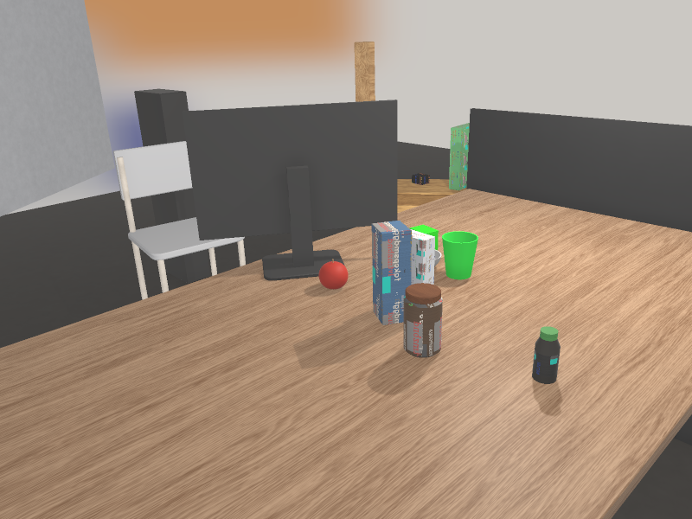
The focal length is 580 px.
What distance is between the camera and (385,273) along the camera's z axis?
1.218 metres

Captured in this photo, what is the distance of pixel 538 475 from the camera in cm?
82.9

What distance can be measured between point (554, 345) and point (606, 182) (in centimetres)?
108.0

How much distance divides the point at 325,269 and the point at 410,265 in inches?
10.48

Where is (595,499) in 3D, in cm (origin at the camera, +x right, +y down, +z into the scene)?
(33.8, 32.5, 78.3)

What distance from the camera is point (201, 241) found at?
2.610m

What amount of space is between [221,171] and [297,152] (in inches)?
7.82

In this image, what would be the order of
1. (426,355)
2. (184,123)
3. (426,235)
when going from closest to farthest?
1. (426,355)
2. (426,235)
3. (184,123)

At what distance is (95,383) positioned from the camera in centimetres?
108.7

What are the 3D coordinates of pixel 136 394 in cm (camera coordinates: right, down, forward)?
(-38.2, 24.5, 105.1)

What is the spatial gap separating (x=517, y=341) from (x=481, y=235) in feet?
2.125

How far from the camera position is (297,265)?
156.1 cm

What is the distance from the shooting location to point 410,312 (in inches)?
43.42

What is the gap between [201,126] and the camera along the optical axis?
55.73 inches

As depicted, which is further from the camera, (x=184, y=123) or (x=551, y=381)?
(x=184, y=123)

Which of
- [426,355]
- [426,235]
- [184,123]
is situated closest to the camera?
[426,355]

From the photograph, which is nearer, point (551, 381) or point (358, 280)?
point (551, 381)

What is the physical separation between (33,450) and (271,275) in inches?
28.34

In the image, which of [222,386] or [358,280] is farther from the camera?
[358,280]

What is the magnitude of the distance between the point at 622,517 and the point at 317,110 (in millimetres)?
1427

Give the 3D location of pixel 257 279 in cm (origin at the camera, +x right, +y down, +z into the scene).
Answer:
(-23.3, 5.3, 151.9)

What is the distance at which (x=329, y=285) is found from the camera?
4.652 feet

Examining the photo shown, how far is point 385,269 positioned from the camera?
121.4 centimetres
